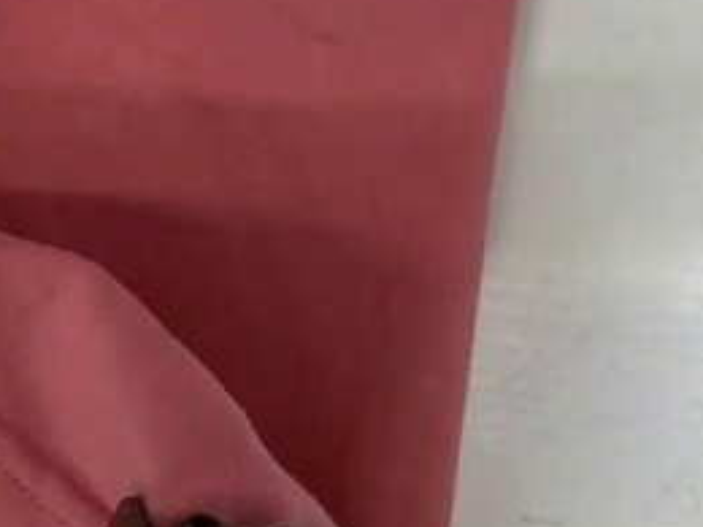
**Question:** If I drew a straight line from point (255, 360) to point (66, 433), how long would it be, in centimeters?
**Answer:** Close to 7.8 cm.

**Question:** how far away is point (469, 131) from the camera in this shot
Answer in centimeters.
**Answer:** 21.2 cm.

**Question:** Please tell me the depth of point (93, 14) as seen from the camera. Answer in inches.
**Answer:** It's about 8.5 in away.

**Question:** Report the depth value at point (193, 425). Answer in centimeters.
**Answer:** The depth is 14.7 cm.

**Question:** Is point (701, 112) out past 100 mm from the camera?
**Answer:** Yes.

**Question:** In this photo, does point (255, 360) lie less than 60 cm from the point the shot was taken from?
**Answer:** Yes.

